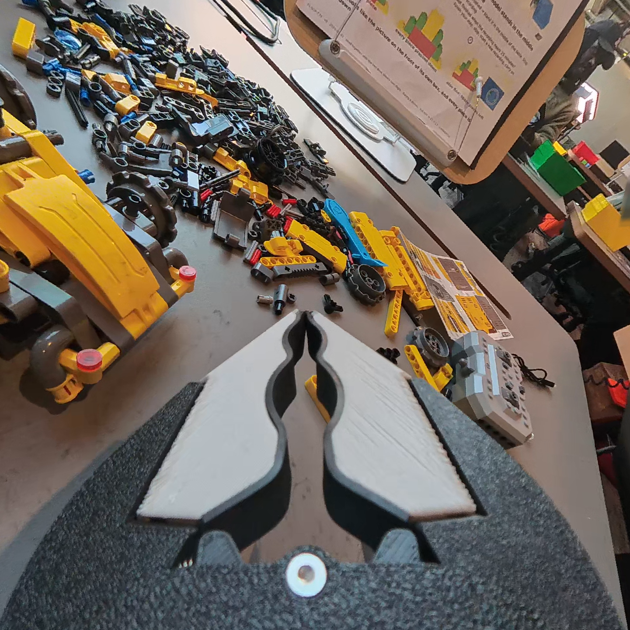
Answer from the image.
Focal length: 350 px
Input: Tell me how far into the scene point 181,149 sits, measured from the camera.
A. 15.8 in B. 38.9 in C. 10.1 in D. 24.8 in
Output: C
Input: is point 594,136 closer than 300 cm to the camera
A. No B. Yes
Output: A
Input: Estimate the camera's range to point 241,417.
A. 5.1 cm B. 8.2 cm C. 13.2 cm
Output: B
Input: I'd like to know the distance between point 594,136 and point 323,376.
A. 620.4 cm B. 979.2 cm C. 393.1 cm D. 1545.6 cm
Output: A
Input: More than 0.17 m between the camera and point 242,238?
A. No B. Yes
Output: B
